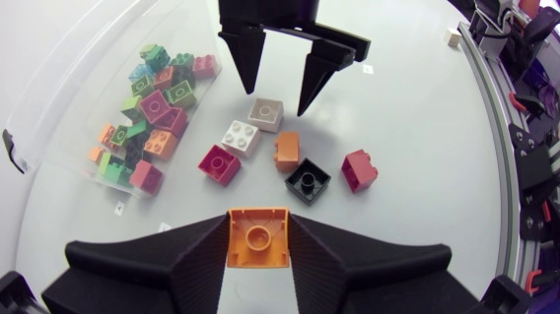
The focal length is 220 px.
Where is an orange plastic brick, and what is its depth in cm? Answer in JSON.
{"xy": [161, 144], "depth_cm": 23.9}
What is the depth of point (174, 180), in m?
0.256
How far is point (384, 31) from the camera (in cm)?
30.4
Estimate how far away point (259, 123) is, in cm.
24.3
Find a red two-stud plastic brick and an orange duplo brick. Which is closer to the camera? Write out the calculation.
Red two-stud plastic brick: pixel (220, 163), depth ≈ 23.8 cm
Orange duplo brick: pixel (257, 247), depth ≈ 10.6 cm
Comparison: 10.6 < 23.8
Closer to the camera: orange duplo brick
